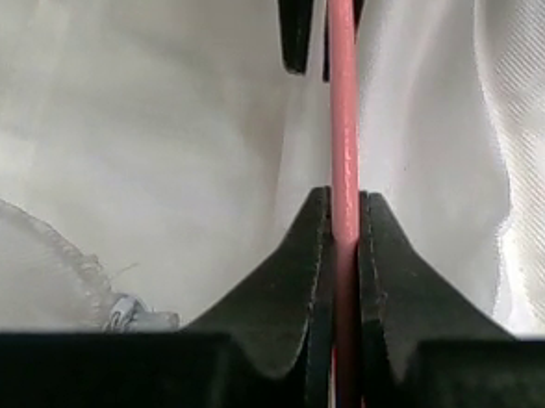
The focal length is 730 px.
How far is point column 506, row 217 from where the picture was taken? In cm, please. approximately 14.5 centimetres
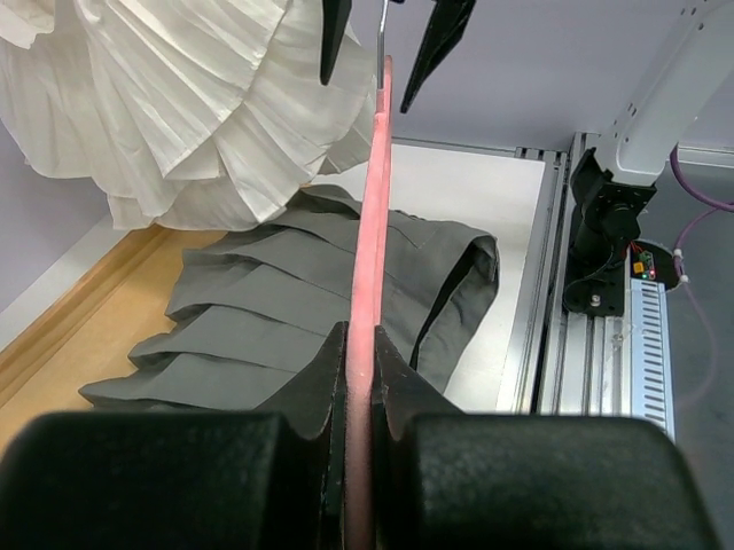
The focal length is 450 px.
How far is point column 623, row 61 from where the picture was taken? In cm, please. approximately 70.0 centimetres
